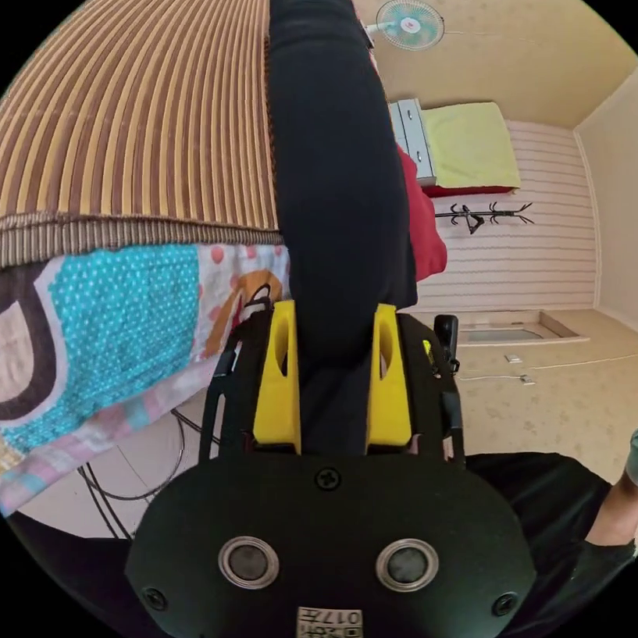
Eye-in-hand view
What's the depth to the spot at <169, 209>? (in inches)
About 3.9 inches.
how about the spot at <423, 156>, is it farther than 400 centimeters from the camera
No.
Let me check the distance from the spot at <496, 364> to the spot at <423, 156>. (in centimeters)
About 234.7 centimeters.
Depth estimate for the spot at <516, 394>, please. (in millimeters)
About 1040 millimeters.
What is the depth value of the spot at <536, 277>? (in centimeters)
About 214.7 centimeters.
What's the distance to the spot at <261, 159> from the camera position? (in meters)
About 0.166 meters.
